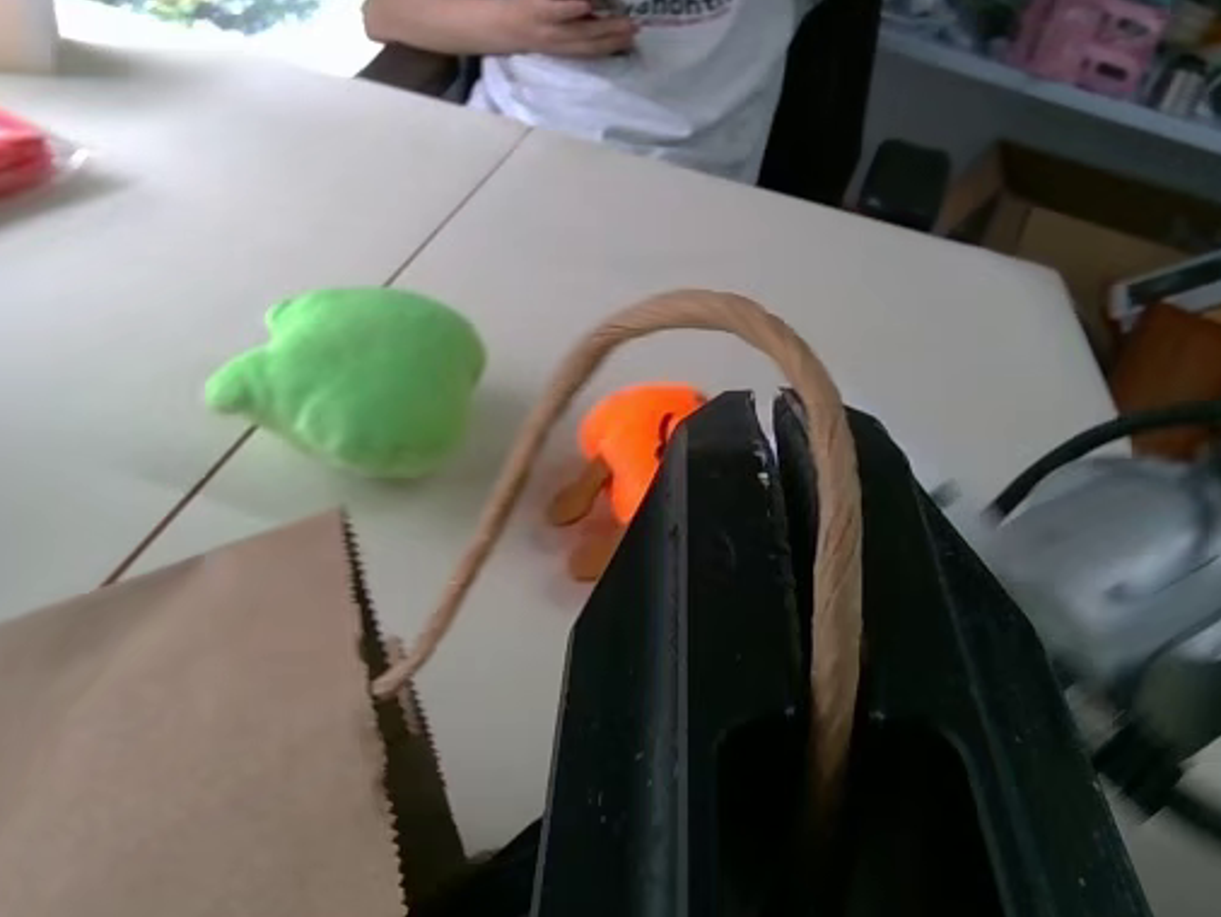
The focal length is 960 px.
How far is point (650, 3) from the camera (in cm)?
100.7
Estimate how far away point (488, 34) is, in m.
1.060
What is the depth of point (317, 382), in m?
0.317
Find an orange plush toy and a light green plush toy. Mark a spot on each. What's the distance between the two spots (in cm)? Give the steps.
Orange plush toy: pixel (623, 435), depth ~ 34.2 cm
Light green plush toy: pixel (365, 375), depth ~ 32.3 cm
Offset across the image ~ 8.9 cm
Depth offset = 34.2 - 32.3 = 1.9 cm
Distance = sqrt(offset across the image**2 + depth offset**2) = sqrt(8.9**2 + 1.9**2) = 9.1 cm
